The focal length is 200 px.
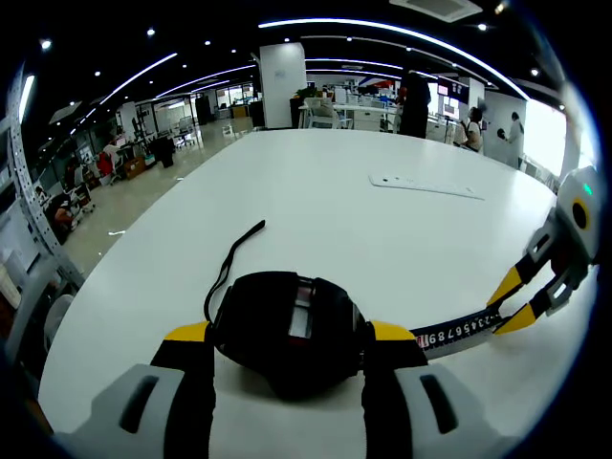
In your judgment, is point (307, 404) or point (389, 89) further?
point (389, 89)

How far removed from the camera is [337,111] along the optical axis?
8.650ft

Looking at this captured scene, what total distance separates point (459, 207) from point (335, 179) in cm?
25.3

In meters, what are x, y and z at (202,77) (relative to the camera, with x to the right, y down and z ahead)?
(-2.800, -4.541, 4.208)

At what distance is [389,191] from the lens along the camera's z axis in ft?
1.080

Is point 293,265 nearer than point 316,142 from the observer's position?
Yes

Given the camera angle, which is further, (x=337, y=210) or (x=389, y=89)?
(x=389, y=89)

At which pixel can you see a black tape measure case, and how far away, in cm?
[290,329], 7.9 cm

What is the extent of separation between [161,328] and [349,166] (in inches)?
17.43

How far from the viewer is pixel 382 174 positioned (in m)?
0.389

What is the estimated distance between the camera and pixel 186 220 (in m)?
0.293

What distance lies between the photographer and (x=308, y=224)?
26.5cm

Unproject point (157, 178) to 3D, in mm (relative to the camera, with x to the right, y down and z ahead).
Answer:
(-2379, -902, 2771)

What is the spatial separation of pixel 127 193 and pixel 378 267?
3.785 meters

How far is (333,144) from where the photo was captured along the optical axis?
1.917 ft

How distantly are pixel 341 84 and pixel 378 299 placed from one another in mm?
6431

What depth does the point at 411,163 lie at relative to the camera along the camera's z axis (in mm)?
451

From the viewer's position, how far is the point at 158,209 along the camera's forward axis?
0.330 meters
